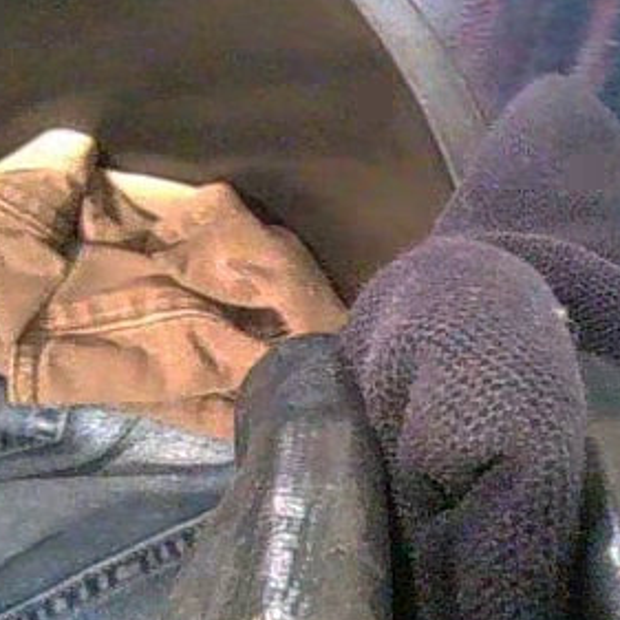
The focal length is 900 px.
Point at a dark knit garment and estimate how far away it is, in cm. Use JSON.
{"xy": [535, 407], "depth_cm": 6.6}
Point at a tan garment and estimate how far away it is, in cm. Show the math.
Location: (82, 285)
Endpoints: (80, 404), (113, 170)
Apparent span = √((113 - 80)² + (404 - 170)²) = 236 px
Real span ≈ 8.3 cm
Distance from the camera = focal length × real span / apparent span = 900 × 8.3 / 236 = 31.7 cm
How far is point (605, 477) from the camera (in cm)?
6.6
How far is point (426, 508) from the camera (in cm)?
6.8
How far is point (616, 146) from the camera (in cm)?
13.6
